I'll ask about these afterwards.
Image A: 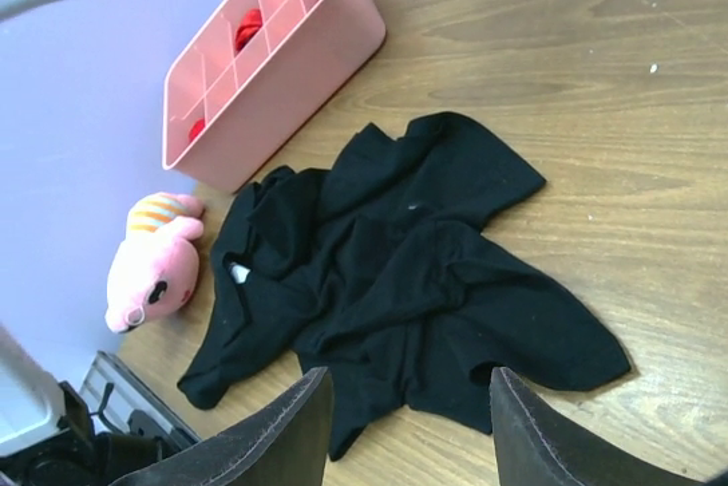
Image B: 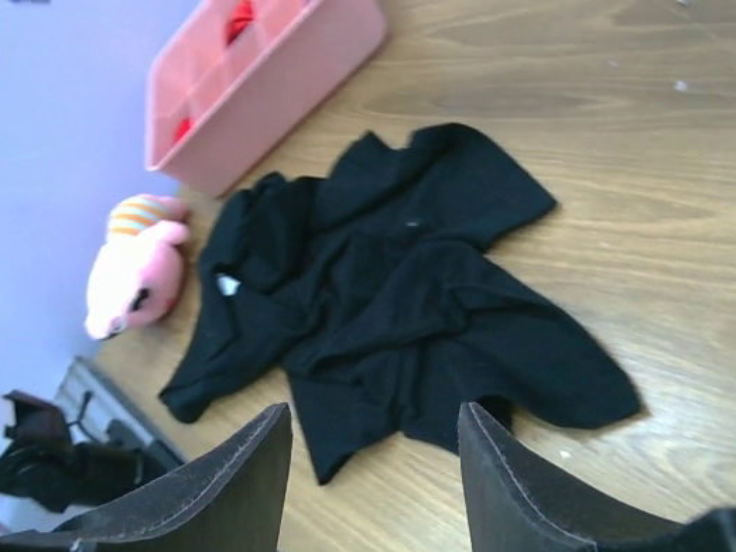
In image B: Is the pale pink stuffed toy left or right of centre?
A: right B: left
B: left
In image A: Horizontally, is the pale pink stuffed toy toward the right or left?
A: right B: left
B: left
